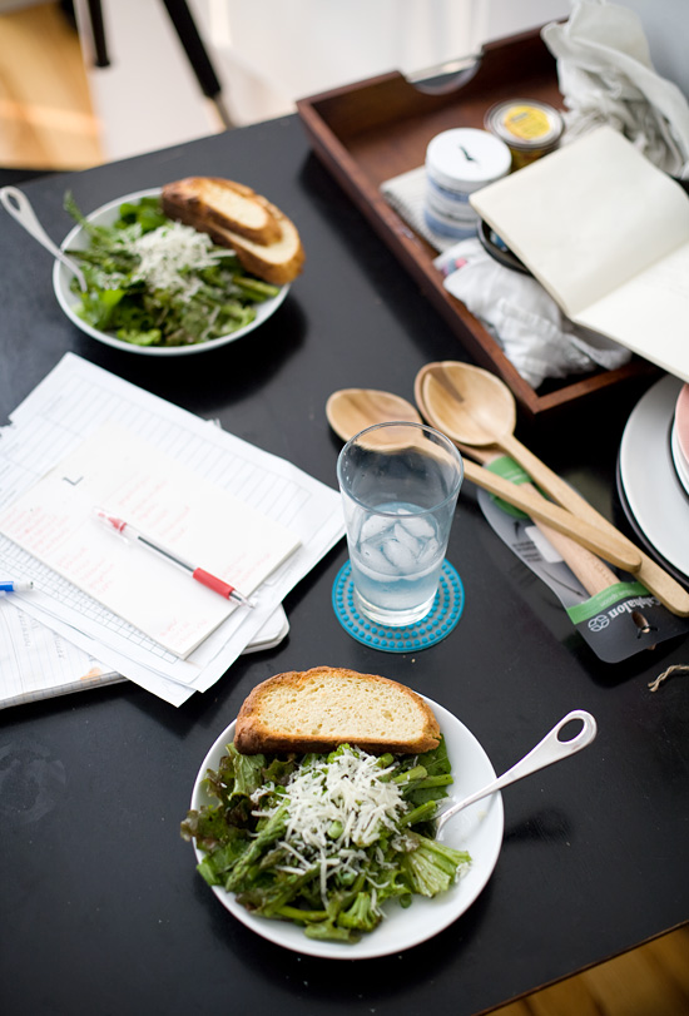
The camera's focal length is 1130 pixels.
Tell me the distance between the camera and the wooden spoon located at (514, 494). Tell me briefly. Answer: Approximately 89 cm.
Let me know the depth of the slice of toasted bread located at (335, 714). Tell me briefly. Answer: Depth: 78 cm.
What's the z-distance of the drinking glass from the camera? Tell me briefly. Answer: 78 cm or so.
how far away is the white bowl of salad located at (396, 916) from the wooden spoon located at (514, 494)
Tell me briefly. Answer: 34 cm or so.
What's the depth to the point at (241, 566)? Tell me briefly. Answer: The point at (241, 566) sits about 88 cm away.
